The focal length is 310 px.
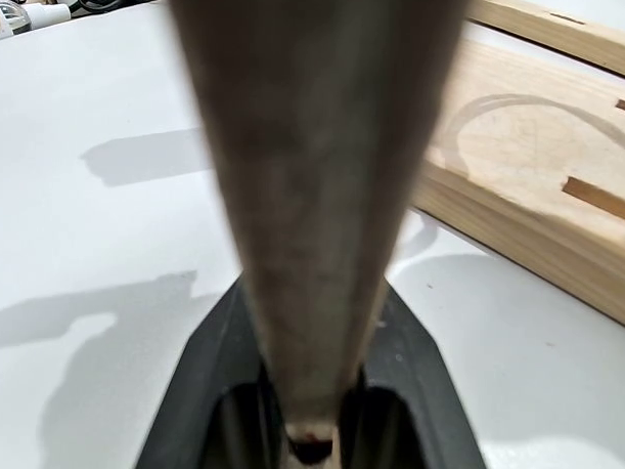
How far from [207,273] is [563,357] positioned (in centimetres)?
13.5

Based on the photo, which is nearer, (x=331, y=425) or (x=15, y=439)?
(x=331, y=425)

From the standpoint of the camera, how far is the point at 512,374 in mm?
103

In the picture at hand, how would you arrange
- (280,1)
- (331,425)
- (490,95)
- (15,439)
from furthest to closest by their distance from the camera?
(490,95)
(15,439)
(331,425)
(280,1)

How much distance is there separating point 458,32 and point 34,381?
0.146 meters

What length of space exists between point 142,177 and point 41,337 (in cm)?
8.8

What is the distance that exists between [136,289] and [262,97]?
0.120m

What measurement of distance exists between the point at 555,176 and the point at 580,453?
0.314 feet

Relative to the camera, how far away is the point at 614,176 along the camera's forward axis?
0.122m

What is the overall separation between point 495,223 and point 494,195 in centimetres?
1.3

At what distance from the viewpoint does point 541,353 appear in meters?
0.107

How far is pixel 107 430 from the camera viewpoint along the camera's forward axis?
9.3 centimetres

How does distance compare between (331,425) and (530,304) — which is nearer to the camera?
(331,425)

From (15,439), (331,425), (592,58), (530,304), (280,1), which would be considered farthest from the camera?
(592,58)

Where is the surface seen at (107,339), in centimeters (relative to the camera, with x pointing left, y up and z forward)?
(7.4, -3.8, 11.1)

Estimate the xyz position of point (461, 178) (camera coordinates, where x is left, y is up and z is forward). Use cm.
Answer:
(-6.2, 2.3, 12.9)

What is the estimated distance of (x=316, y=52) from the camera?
2.8cm

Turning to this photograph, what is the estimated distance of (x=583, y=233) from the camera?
0.108 metres

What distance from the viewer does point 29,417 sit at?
0.312ft

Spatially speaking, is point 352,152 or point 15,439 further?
point 15,439

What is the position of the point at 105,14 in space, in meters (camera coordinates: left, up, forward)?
(0.218, 0.232, 0.330)

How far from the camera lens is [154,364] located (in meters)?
0.106

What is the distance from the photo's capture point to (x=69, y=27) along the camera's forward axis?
0.308 meters
